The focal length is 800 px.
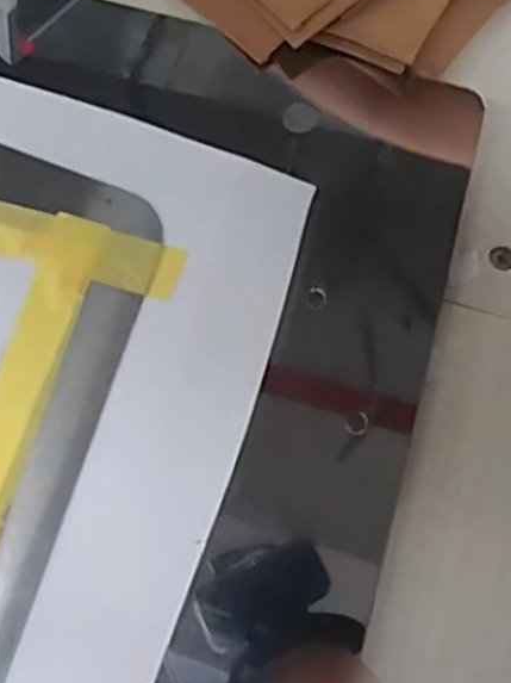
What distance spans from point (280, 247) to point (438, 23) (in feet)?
0.478

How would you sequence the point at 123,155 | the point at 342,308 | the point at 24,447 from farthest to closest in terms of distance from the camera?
the point at 342,308
the point at 123,155
the point at 24,447

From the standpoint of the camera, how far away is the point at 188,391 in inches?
12.89

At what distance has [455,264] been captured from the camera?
367 millimetres

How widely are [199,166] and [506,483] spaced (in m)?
0.186

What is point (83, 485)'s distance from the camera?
317 millimetres

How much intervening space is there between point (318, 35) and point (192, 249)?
0.123 metres

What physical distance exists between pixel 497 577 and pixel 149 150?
228mm

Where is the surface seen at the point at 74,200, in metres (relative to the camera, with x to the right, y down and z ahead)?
(-0.081, -0.063, 0.350)

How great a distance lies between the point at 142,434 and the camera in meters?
0.322

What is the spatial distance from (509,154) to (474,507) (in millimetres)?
168

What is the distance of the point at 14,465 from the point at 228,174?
15.3 cm

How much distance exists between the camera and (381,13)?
0.377m

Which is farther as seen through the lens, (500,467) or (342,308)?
(342,308)

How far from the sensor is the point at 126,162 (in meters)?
0.355

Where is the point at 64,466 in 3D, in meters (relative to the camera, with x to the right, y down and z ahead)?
(-0.075, 0.049, 0.318)

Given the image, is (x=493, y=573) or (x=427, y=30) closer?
(x=493, y=573)

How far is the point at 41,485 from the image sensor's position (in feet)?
1.032

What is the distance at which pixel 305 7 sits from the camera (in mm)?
365

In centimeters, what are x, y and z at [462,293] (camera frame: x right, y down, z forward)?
(9.3, -2.2, 36.5)

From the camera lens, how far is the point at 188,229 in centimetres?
34.7

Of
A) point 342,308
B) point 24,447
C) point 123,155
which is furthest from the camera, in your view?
point 342,308

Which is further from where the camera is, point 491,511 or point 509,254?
point 509,254
